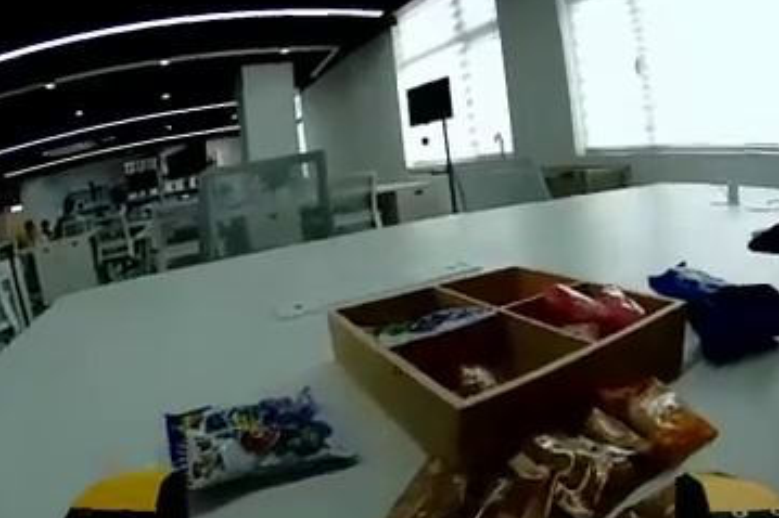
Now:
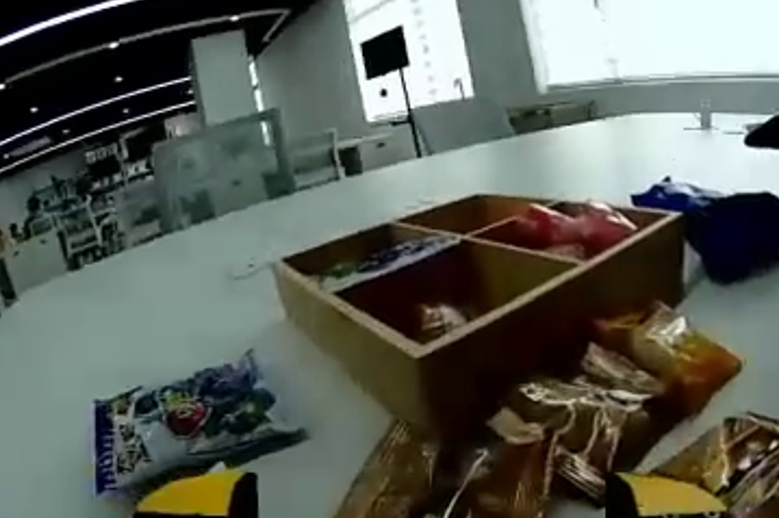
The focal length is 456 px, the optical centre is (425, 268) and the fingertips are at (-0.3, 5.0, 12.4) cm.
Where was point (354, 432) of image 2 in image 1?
[399, 461]
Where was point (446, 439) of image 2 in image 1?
[473, 472]
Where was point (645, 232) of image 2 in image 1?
[651, 318]
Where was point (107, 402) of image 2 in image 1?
[177, 416]
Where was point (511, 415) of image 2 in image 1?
[525, 458]
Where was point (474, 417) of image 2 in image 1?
[497, 457]
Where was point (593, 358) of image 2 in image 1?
[595, 420]
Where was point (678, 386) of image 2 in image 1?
[657, 447]
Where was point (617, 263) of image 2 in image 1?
[623, 344]
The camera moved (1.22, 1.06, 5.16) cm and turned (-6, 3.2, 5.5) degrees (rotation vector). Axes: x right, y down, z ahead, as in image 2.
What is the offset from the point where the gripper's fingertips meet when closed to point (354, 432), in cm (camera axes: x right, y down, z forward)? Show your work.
Match in image 1: (399, 461)
Lens distortion: too large to triangulate
Depth by eye ≈ 19.5 cm
Right of the camera ≈ -3.2 cm
Down from the camera ≈ 7.4 cm
From the fingertips = (right, down, depth) − fingertips = (-3.2, 7.4, 19.5) − (-0.3, 5.0, 12.4) = (-2.9, 2.4, 7.1) cm
If I closed now, would that point be between the fingertips? no
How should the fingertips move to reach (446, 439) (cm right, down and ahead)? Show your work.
Match in image 1: (473, 472)
Lens distortion: too large to triangulate
Depth by eye ≈ 15.8 cm
Right of the camera ≈ 0.8 cm
Down from the camera ≈ 6.3 cm
From the fingertips = (right, down, depth) − fingertips = (0.8, 6.3, 15.8) − (-0.3, 5.0, 12.4) = (1.1, 1.3, 3.4) cm
If I closed now, would that point be between the fingertips? no
